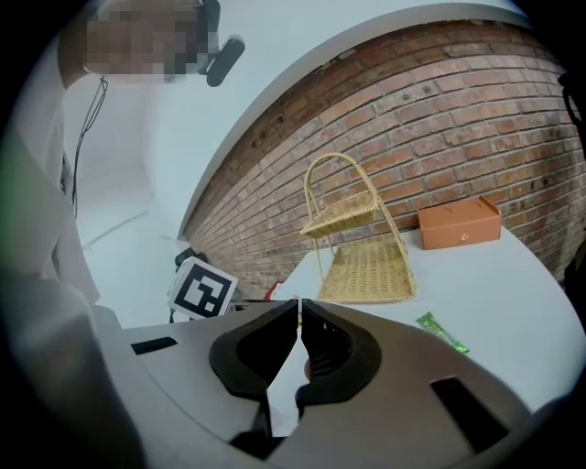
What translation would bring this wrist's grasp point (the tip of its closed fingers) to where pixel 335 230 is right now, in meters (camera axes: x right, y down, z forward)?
(0.075, -0.060, 0.156)

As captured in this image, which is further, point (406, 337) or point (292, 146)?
point (292, 146)

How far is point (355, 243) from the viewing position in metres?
0.474

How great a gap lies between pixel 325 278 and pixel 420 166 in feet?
1.579

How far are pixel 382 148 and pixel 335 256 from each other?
1.325 feet

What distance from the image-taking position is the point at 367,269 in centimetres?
37.4

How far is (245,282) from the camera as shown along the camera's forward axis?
1407 mm

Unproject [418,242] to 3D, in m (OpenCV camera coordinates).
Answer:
(0.388, 0.027, 0.372)

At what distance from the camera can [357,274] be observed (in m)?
0.378

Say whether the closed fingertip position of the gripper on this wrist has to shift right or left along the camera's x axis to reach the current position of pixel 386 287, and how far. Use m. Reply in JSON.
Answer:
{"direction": "right", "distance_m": 0.211}

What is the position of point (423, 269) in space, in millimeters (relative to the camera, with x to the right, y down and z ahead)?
(316, 92, 281)

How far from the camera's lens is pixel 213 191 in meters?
0.950

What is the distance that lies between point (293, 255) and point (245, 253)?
49.7 cm

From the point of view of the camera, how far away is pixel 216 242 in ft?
4.350

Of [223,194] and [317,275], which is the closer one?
[317,275]

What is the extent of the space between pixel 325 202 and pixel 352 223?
35.9cm

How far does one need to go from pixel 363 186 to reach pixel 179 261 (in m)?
2.296

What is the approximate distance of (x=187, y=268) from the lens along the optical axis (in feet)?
0.422

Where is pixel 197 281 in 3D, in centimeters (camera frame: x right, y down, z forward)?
(-11.7, 5.4, 13.1)

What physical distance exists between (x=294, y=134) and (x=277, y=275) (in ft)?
2.962

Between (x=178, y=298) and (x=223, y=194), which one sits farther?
(x=223, y=194)

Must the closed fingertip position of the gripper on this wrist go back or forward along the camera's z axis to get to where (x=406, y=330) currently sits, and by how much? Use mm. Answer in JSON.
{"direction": "back", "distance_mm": 51}

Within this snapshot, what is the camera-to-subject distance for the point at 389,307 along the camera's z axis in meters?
0.253

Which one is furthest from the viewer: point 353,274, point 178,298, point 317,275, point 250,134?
point 250,134

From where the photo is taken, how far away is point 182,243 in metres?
1.998

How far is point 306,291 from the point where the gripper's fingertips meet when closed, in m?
0.374

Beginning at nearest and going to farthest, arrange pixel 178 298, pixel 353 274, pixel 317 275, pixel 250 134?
pixel 178 298 < pixel 353 274 < pixel 317 275 < pixel 250 134
